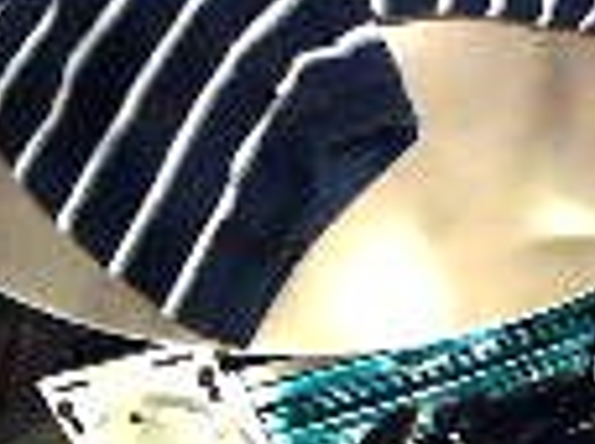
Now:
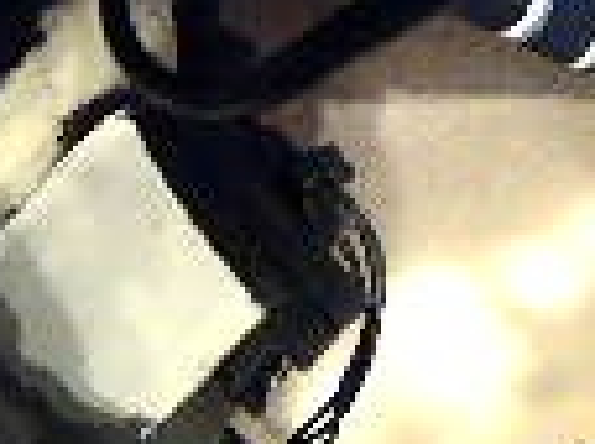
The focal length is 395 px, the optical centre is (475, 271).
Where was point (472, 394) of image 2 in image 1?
[381, 242]
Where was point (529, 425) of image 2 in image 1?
[429, 285]
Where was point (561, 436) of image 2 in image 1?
[457, 303]
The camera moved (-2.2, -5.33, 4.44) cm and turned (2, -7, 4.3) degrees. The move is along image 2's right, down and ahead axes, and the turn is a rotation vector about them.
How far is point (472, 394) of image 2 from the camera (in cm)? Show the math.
In image 1: (381, 242)
Lens distortion: small
Corrected for the turn = (381, 242) rotated by (-2, 7, -4.3) degrees = (430, 261)
Disparity in y = 261 - 394 = -133 px
Pixels from centre = 261 - 271 = -10 px
Depth = (focal length · move down - pixels from centre · move ahead) / disparity = (395 · (-5.33) - (-10) · 4.44) / (-133) = (-2105.35 - (-44.4)) / (-133) = -2060.95 / (-133) = 15.5 cm
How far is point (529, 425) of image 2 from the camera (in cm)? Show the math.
In image 1: (429, 285)
Lens distortion: too large to triangulate
Depth ≈ 16.9 cm
